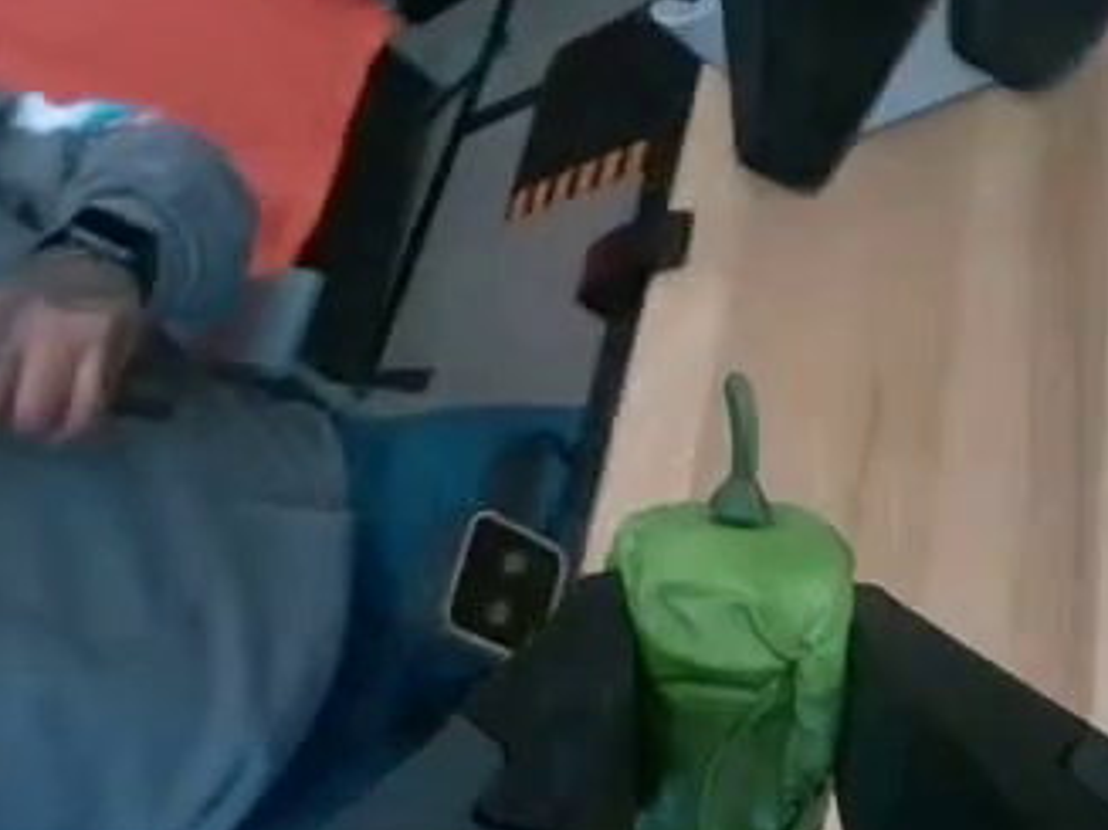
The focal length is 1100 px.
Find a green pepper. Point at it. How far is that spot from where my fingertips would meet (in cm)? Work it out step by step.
Where the fingertips would meet: at (753, 621), depth ≈ 10.9 cm
Green pepper: at (733, 564), depth ≈ 9.7 cm
Forward = object depth − fingertip depth = 9.7 − 10.9 = -1.2 cm
Right of the fingertips ≈ -0.3 cm
Down from the fingertips ≈ -0.7 cm
Distance = √(forward² + right² + down²) = √((-1.2)² + (-0.3)² + (-0.7)²) = 1.4 cm
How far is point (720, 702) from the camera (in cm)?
9.4
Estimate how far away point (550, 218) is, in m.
2.21
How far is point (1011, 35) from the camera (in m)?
0.10
